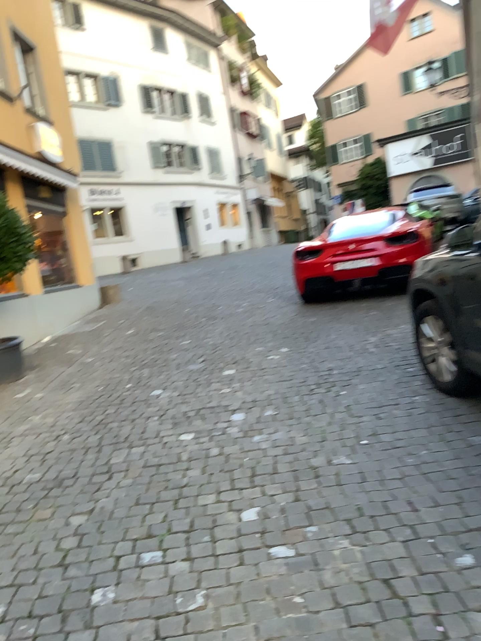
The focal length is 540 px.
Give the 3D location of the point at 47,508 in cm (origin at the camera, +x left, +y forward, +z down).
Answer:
(104, 289, 105)

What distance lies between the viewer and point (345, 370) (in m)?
4.52

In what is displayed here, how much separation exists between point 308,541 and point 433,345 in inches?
76.7

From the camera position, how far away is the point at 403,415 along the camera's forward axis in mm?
3443

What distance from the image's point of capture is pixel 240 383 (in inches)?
183

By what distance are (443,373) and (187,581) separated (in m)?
2.29

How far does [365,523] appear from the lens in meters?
2.35

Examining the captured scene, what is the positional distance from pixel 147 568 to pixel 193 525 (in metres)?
0.32

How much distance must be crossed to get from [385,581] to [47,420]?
3224 millimetres

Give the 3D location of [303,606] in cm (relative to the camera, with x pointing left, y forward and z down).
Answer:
(-23, 190, 104)

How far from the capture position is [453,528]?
7.34 ft

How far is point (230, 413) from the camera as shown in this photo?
396 cm

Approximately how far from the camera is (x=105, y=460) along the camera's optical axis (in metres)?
3.41

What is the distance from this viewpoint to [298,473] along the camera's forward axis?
288 centimetres

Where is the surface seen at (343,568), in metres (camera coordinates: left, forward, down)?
(-0.40, 2.06, 0.98)

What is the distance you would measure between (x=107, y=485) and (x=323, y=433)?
133 centimetres

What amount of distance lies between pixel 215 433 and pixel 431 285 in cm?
176

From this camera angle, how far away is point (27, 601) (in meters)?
2.13
